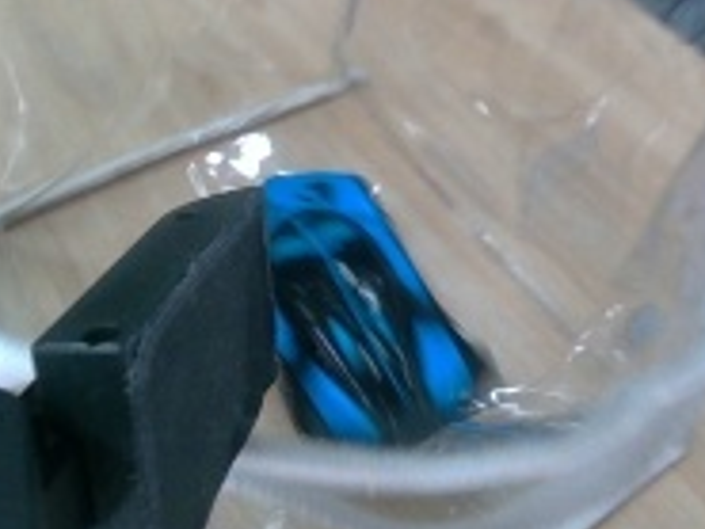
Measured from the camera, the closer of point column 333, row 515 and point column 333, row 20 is point column 333, row 515.
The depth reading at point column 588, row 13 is 0.47 metres.
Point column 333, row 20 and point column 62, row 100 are 0.15 metres apart.
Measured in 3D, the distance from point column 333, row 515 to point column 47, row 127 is 0.24 metres.
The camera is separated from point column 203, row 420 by 0.08 metres.
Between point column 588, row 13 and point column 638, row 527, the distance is 0.31 metres.
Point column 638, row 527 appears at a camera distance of 0.28 metres.
